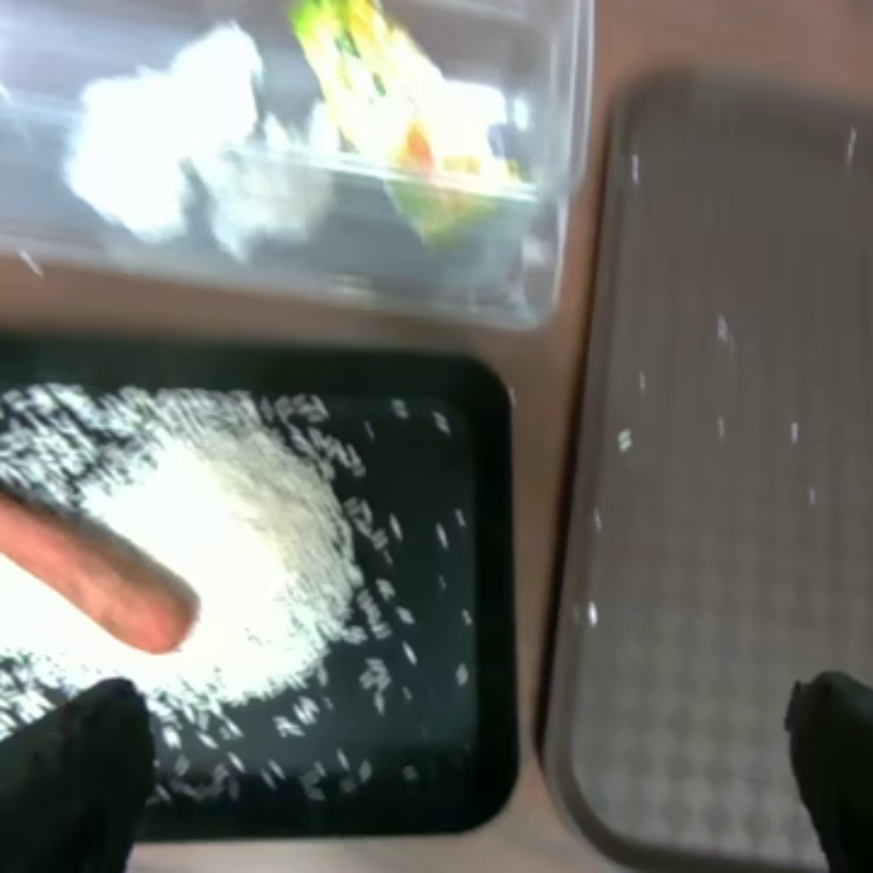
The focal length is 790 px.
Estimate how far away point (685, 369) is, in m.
0.392
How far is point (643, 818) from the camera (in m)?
0.324
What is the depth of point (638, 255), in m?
0.410
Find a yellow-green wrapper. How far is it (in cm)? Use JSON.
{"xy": [377, 71], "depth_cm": 36.7}
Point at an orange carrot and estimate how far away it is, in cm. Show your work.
Location: (56, 563)
Edges: (40, 581), (83, 517)
Size in pixels = sqrt((83 - 40)^2 + (581 - 517)^2) = 77 px
Real size ≈ 3.2 cm
Depth = focal length * real size / size in pixels = 790 * 3.2 / 77 = 32.8 cm
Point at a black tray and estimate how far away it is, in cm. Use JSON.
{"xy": [449, 486], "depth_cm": 35.7}
